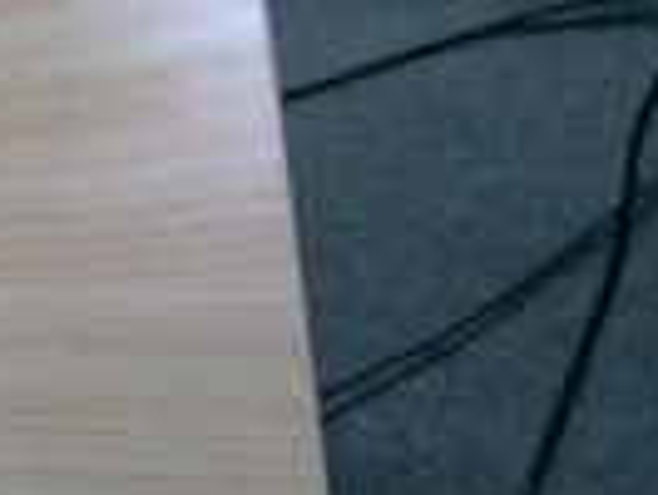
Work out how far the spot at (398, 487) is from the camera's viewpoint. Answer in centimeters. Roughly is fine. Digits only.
85
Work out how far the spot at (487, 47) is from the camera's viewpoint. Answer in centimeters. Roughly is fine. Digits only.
123
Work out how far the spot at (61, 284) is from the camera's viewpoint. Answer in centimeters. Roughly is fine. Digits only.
15
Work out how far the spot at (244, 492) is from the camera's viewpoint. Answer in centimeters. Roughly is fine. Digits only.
13
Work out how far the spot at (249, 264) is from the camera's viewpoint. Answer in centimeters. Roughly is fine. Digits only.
16
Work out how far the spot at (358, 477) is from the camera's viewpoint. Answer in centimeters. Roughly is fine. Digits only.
86
